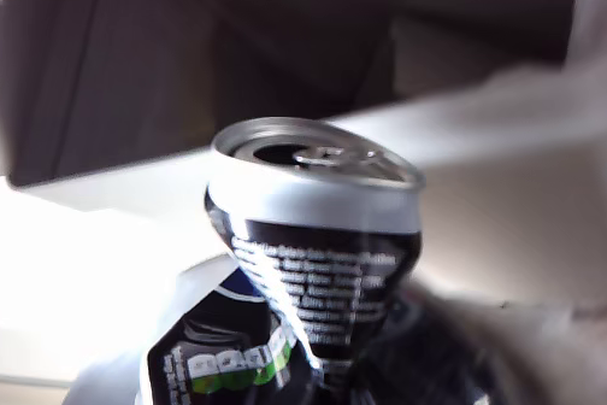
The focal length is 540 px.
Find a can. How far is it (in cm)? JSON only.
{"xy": [312, 204], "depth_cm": 10.8}
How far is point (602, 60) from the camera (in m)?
0.174
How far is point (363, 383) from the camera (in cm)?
11.5
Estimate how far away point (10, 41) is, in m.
0.371
